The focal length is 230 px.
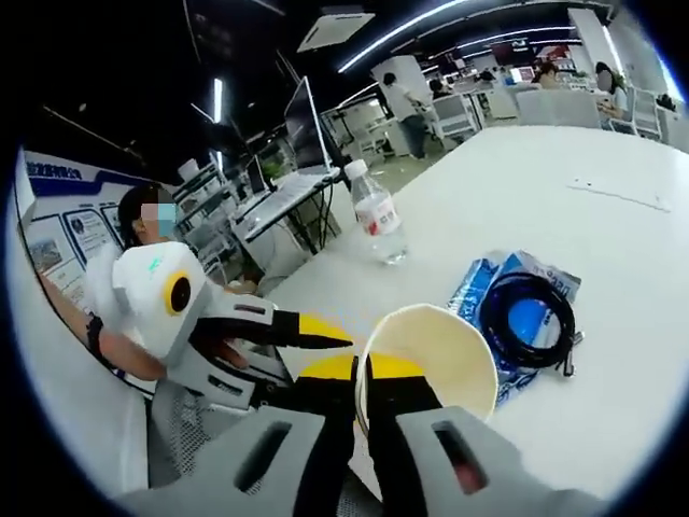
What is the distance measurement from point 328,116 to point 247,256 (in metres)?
3.92

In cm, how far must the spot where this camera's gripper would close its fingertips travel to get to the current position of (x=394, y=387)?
5.6

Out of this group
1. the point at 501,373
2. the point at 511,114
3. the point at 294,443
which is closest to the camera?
the point at 294,443

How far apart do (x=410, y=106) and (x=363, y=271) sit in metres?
3.85

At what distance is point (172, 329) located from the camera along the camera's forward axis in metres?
0.10

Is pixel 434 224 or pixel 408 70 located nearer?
pixel 434 224

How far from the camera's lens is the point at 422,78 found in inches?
122.10

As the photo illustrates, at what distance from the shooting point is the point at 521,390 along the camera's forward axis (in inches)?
5.30

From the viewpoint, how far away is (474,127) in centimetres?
231.0

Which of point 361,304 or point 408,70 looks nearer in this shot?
point 361,304

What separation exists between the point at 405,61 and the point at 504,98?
7.628 feet

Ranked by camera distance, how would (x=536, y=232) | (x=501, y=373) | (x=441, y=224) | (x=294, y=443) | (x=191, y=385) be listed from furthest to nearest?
(x=441, y=224), (x=536, y=232), (x=501, y=373), (x=191, y=385), (x=294, y=443)

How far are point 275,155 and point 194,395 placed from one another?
4868 millimetres

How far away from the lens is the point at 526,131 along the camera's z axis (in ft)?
2.05

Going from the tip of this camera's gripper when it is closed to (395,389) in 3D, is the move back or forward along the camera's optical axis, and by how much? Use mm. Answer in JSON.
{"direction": "back", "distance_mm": 57}

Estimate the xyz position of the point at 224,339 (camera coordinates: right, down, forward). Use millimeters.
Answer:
(-116, 78, 168)

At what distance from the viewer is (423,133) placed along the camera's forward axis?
3.26 meters

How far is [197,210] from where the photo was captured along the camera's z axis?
11.862 feet

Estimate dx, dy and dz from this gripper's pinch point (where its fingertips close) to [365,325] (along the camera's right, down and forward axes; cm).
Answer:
(0.4, 4.6, 17.4)

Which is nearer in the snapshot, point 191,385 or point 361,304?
point 191,385

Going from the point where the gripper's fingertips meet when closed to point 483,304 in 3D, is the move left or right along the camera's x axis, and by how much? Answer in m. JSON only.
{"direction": "right", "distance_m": 0.123}

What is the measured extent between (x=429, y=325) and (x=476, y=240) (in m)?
0.27

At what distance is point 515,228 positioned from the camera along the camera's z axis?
0.30 m

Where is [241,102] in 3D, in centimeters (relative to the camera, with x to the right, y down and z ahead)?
(-214.9, -285.0, 326.0)

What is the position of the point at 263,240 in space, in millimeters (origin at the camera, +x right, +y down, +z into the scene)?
(-717, -91, 1693)

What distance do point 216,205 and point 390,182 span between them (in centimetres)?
331.7

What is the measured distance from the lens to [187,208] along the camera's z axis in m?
3.57
